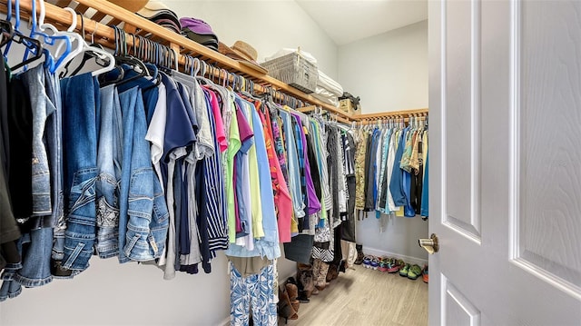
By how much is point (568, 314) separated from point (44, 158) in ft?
3.28

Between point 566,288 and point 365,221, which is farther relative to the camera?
point 365,221

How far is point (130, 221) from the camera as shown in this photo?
2.18 ft

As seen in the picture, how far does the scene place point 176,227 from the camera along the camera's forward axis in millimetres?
779

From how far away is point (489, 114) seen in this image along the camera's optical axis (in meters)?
0.53

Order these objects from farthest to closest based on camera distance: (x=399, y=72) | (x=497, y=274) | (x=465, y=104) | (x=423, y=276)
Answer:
(x=399, y=72)
(x=423, y=276)
(x=465, y=104)
(x=497, y=274)

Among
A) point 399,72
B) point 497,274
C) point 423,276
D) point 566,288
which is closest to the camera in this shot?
point 566,288

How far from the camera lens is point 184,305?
144 centimetres

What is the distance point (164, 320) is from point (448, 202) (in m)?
1.52

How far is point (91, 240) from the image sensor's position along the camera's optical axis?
625mm

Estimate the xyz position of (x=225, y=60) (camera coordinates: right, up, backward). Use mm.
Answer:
(-326, 515, -1206)

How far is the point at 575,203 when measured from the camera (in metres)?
0.35

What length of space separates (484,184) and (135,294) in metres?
1.52

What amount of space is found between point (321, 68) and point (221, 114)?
7.78 ft

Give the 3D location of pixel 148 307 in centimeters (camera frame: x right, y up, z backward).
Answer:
(-74, -76, -126)

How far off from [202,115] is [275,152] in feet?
1.42

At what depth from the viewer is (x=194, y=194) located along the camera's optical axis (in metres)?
0.82

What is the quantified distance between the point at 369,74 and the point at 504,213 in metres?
3.07

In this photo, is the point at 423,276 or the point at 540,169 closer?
the point at 540,169

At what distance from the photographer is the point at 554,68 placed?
1.24 ft

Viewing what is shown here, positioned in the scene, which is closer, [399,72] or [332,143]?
[332,143]

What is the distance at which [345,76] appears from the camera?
338 cm

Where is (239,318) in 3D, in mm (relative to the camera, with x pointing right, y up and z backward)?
(-324, -980, -1518)
